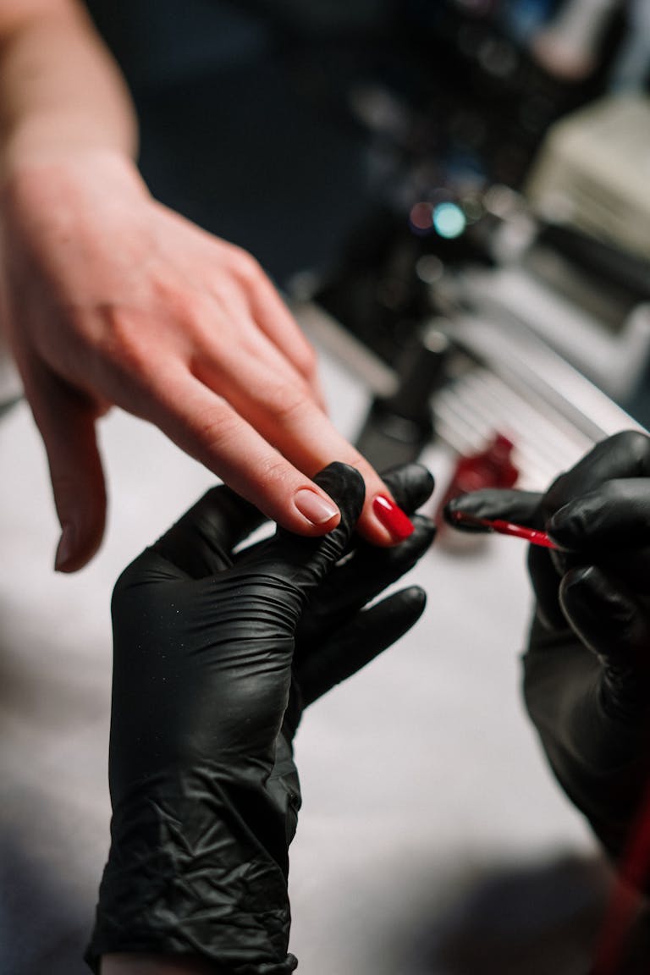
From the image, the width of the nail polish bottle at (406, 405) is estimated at 2.4 cm.
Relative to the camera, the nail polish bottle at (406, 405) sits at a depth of 44.1 cm.
